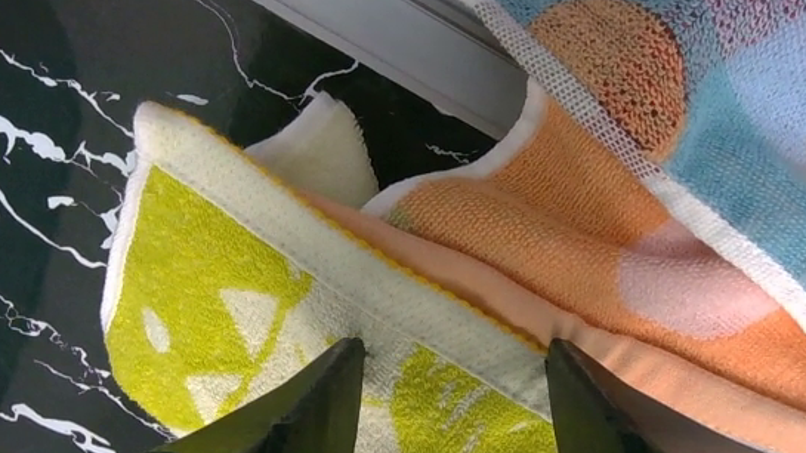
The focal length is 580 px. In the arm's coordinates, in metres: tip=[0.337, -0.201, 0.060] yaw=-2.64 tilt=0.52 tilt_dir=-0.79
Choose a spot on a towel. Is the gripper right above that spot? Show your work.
Towel: pixel (715, 193)
Going straight down, the gripper lands at: (453, 352)
Error right in the picture ≈ 0.059 m
Error up in the picture ≈ 0.043 m
Picture right, in the arm's axes = (cos(yaw), sin(yaw)) = (cos(-2.64), sin(-2.64)) = (-0.877, -0.481)
Picture up, in the arm's axes = (-sin(yaw), cos(yaw)) = (0.481, -0.877)
Move = error right × picture right + error up × picture up = 0.059 × (-0.877, -0.481) + 0.043 × (0.481, -0.877) = (-0.031, -0.066) m
Goal = tip + move = (0.337, -0.201) + (-0.031, -0.066) = (0.306, -0.267) m
Distance to move = √((-0.031)² + (-0.066)²) = 0.073 m
Lined up (within 0.02 m)? 0.073 ≥ 0.02, so no
